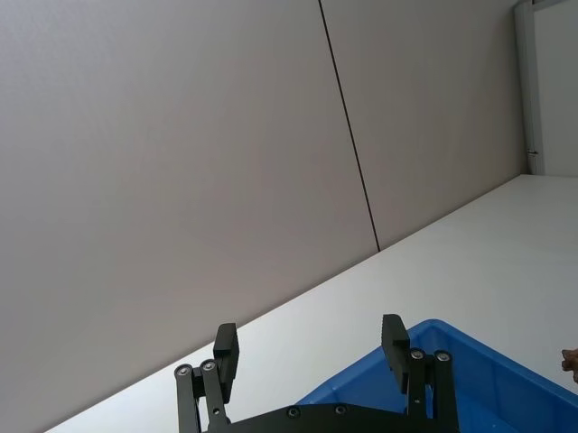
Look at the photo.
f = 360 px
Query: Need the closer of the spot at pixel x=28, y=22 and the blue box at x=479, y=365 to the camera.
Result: The blue box at x=479, y=365 is closest.
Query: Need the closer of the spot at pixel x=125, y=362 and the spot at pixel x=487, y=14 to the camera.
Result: The spot at pixel x=125, y=362 is closest.
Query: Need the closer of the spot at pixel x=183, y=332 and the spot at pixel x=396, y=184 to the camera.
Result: The spot at pixel x=183, y=332 is closest.
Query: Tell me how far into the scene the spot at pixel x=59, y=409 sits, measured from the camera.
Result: 0.442 metres, roughly.
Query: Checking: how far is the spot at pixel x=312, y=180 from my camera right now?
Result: Depth: 0.568 metres.
